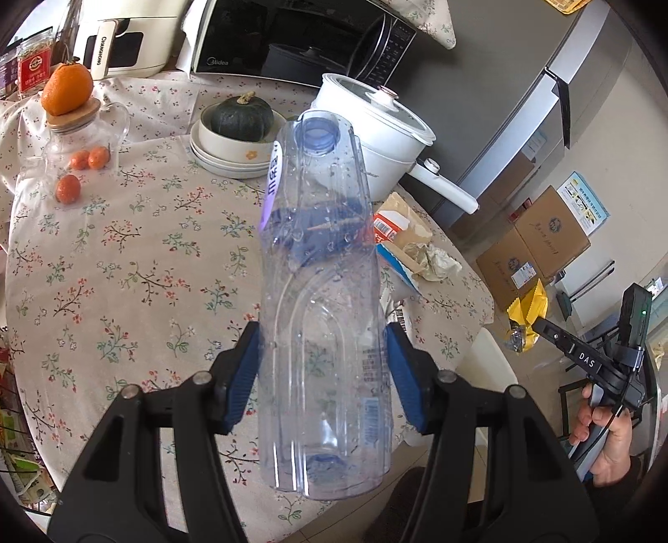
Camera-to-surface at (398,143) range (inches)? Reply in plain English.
I'd say 14.2 inches.
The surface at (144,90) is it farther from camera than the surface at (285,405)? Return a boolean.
true
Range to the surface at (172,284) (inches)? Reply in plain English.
It's 9.7 inches away.
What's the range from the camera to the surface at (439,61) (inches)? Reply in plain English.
About 20.4 inches.
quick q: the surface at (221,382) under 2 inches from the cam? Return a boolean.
false
